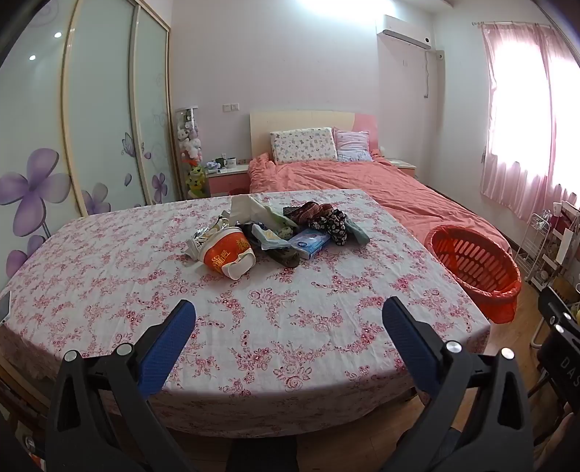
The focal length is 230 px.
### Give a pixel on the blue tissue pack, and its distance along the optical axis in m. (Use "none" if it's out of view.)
(311, 244), 0.39 metres

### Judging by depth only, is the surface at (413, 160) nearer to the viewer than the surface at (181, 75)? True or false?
false

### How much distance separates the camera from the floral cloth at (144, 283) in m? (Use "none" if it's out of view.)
0.32

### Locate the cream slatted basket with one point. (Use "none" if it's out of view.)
none

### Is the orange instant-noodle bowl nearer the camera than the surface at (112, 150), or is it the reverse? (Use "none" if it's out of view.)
orange instant-noodle bowl

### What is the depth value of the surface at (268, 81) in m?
2.02

